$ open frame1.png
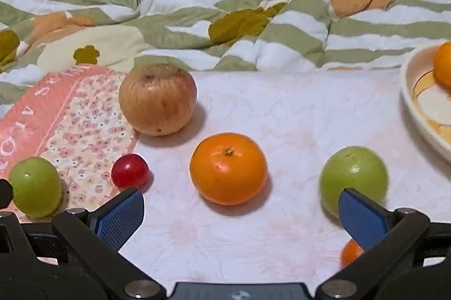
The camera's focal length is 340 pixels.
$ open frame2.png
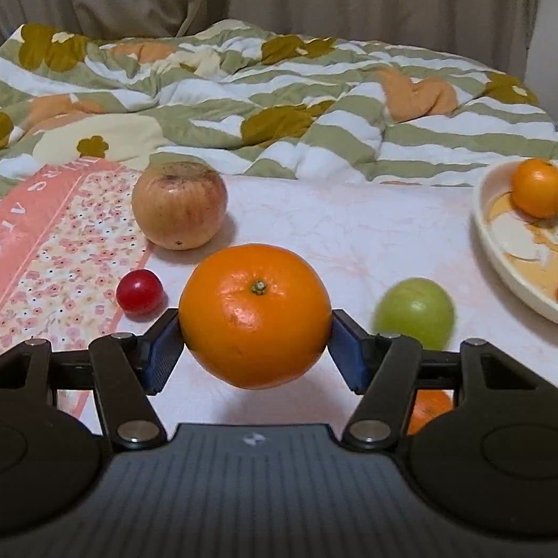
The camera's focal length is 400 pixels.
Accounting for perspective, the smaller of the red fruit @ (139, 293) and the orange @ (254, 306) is the red fruit.
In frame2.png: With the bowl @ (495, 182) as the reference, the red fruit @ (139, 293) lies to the left in the picture.
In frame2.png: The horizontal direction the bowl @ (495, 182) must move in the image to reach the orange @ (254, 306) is left.
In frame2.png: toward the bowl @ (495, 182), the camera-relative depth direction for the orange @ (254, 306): farther
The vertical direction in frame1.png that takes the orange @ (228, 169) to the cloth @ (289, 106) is up.
